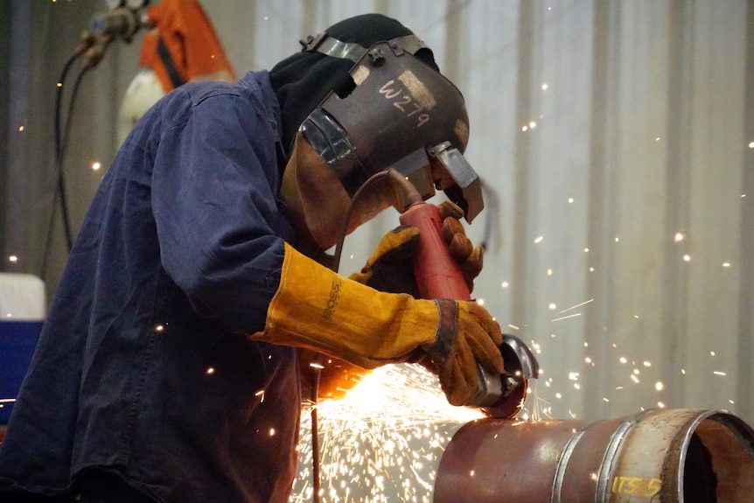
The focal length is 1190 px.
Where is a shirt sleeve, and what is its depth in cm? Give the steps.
Position in the image: (221, 208)
Opposite edges: (212, 93), (232, 329)
Size in the image = sqrt((232 - 212)**2 + (329 - 93)**2) = 237 px
True size ~ 29.0 cm
Depth = focal length * true size / size in the image = 1190 * 29.0 / 237 = 145.6 cm
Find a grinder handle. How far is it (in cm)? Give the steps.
Position in the image: (434, 256)
Opposite edges: (415, 204), (449, 297)
Size in the image = sqrt((449 - 415)**2 + (297 - 204)**2) = 99 px
True size ~ 13.9 cm
Depth = focal length * true size / size in the image = 1190 * 13.9 / 99 = 167.1 cm
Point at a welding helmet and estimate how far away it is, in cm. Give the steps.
Position in the image: (388, 122)
Opposite edges: (325, 31), (467, 220)
Size in the image = sqrt((467 - 325)**2 + (220 - 31)**2) = 236 px
True size ~ 33.9 cm
Depth = focal length * true size / size in the image = 1190 * 33.9 / 236 = 170.9 cm
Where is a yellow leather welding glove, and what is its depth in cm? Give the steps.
Position in the image: (380, 325)
Opposite edges: (274, 297), (501, 357)
Size in the image = sqrt((501 - 274)**2 + (357 - 297)**2) = 235 px
True size ~ 29.1 cm
Depth = focal length * true size / size in the image = 1190 * 29.1 / 235 = 147.4 cm
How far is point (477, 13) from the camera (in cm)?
244.5
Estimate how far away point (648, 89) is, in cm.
227.4
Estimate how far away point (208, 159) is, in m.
1.47
